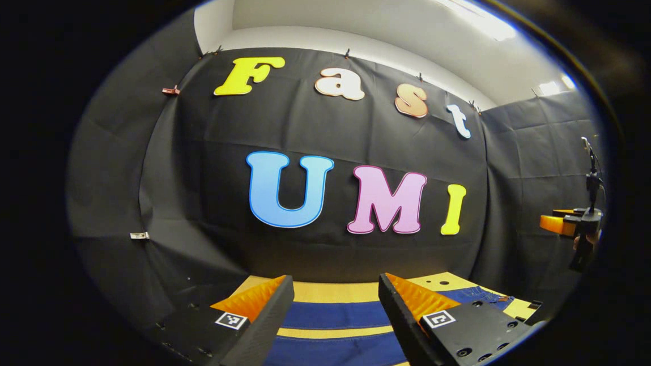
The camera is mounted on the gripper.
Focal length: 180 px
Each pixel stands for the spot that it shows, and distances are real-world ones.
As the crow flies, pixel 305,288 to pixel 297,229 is 0.31m.
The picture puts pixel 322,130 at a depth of 0.70m.
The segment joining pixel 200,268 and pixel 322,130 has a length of 0.87m.
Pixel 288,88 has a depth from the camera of 0.69m.
